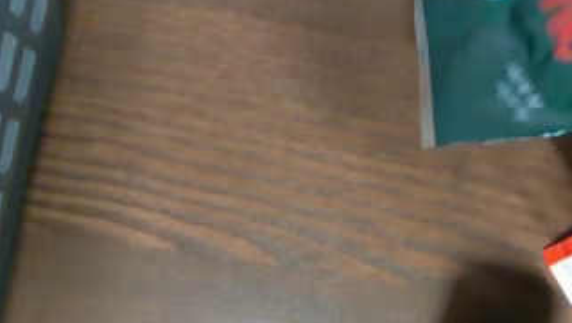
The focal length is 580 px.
* **the spot at (513, 282) depth (from camera):** 32.4cm
* **true distance the spot at (433, 115) to the spot at (554, 67):** 6.7cm
* **straight-line distance the spot at (289, 316) to the spot at (513, 282):** 13.2cm
* **straight-line distance the spot at (56, 304) to the spot at (312, 225):** 15.2cm
* **the spot at (312, 225) camera depth:** 33.9cm
* **the spot at (56, 304) depth (from camera):** 34.4cm
